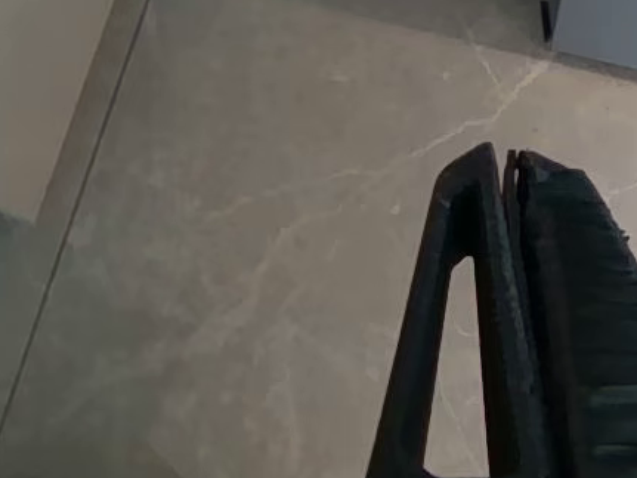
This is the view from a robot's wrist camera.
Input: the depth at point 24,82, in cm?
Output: The depth is 74.7 centimetres.
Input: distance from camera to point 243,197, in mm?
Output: About 817 millimetres.
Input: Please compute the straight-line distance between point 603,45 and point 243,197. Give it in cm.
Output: 32.3 centimetres or so.
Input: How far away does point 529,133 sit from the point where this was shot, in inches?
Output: About 31.1 inches.
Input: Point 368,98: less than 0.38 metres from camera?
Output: No.
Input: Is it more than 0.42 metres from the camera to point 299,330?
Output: Yes.
